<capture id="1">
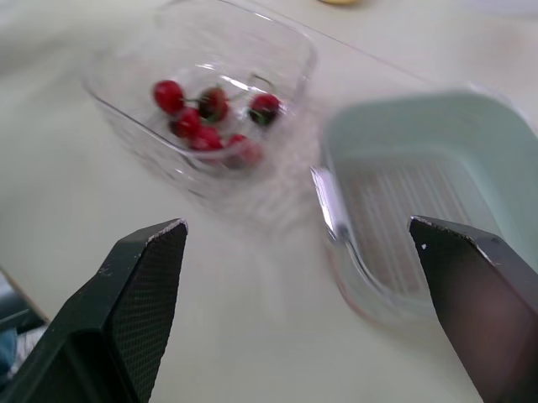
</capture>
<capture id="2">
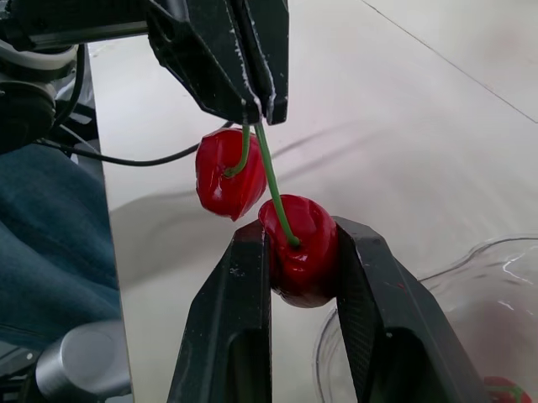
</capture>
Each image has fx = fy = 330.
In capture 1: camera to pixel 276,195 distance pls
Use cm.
27.6 cm
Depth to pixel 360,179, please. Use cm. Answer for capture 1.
27.8 cm
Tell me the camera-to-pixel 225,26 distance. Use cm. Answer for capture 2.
6.7 cm
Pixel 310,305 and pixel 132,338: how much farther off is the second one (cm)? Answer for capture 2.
13.5 cm
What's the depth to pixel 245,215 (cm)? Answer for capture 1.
26.9 cm
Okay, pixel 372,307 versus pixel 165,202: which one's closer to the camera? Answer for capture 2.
pixel 372,307
